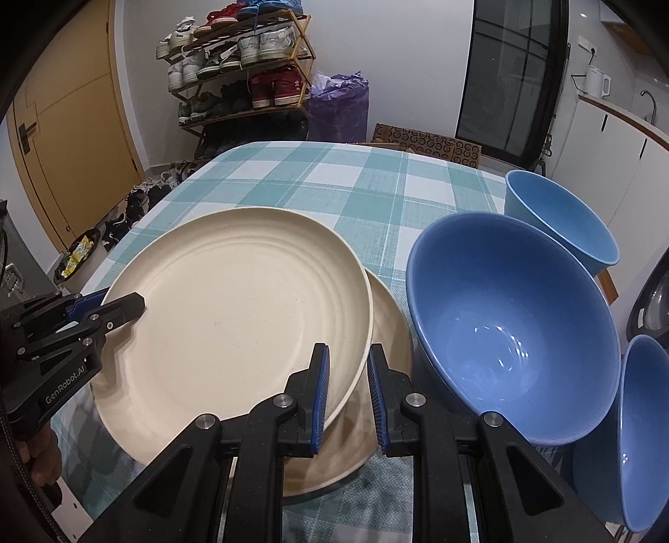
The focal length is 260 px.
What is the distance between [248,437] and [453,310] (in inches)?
6.96

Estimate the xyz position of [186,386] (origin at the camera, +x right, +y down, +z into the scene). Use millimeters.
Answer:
(-99, 60, 128)

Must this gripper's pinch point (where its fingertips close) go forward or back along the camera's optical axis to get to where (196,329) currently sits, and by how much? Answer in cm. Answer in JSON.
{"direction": "forward", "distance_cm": 2.3}

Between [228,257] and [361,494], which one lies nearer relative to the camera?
[361,494]

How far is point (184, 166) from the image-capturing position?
3.855 feet

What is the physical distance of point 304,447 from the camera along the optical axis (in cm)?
6.3

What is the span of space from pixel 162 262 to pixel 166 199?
288mm

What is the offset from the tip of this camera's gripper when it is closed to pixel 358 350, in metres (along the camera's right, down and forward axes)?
(0.005, -0.005, 0.000)

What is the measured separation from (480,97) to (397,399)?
1.933 m

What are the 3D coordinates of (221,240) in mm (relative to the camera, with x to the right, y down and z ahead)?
(-101, -39, 188)

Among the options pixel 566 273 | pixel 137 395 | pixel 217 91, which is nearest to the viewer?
pixel 137 395

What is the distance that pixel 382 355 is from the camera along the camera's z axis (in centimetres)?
10.6

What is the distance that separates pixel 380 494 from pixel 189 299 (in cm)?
19.1

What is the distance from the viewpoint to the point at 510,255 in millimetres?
182

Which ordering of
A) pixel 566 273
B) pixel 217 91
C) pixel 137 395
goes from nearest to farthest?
1. pixel 137 395
2. pixel 566 273
3. pixel 217 91

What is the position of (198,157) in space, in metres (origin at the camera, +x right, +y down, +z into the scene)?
(-0.771, -0.686, 1.047)

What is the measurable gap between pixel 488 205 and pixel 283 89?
87.6cm

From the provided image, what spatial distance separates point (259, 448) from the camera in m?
0.055

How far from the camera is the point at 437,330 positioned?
7.15 inches

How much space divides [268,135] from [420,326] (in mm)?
1188

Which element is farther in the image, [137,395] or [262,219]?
[262,219]

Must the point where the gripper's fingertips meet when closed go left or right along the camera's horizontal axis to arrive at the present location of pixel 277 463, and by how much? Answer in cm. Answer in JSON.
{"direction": "left", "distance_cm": 1.9}

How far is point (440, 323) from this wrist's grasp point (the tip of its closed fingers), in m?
0.089

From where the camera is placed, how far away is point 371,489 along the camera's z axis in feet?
0.428

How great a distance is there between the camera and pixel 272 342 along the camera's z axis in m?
0.149

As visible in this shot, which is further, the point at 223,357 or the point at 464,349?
the point at 464,349

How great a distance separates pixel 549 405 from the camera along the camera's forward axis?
12.3cm
